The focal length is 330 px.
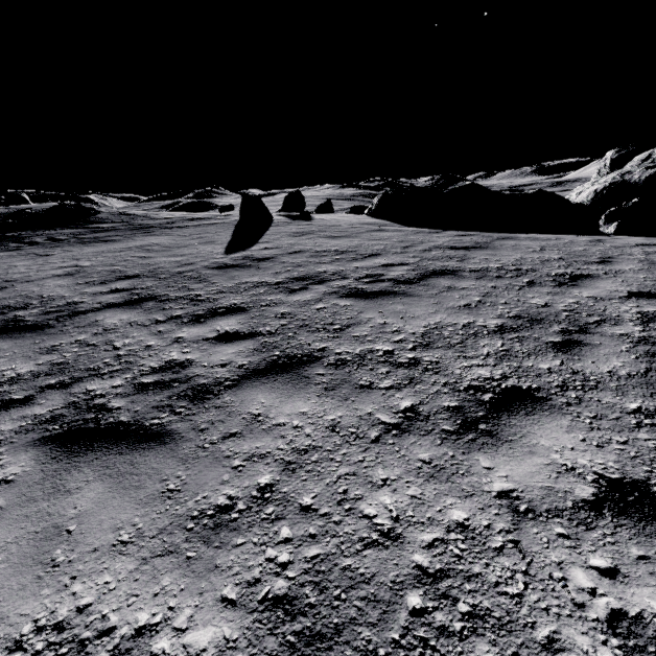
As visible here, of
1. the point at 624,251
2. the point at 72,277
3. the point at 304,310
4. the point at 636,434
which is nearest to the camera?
the point at 636,434

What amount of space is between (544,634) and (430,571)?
0.49 metres

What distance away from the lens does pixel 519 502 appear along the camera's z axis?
1970 millimetres

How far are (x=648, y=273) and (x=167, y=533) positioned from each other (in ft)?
24.8

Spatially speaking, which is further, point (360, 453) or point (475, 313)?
point (475, 313)

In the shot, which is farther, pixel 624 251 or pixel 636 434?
pixel 624 251

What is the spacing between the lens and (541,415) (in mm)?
2638

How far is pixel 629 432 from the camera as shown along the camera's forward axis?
2.40m

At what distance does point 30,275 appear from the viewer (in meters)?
8.95

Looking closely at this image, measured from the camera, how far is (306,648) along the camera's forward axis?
1.43 metres

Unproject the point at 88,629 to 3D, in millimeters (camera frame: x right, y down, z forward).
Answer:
(-1123, 1412, 1558)

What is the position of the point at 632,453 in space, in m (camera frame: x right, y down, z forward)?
(2.04, 0.84, 2.23)

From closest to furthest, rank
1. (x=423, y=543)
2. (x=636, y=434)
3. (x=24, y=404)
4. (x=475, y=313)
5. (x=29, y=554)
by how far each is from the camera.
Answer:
(x=423, y=543)
(x=29, y=554)
(x=636, y=434)
(x=24, y=404)
(x=475, y=313)

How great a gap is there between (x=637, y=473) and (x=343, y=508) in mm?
1860

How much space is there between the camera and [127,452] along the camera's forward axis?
2.61m

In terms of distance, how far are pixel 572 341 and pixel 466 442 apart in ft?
7.22

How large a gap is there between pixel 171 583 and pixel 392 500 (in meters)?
1.27

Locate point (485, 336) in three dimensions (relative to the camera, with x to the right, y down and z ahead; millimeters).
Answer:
(1847, 104, 3925)

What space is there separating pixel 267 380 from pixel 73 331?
367cm

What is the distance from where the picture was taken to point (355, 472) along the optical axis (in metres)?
2.27

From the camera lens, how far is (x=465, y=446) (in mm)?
2403

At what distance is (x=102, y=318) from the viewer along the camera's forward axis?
553cm

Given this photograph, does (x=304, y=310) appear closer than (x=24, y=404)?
No
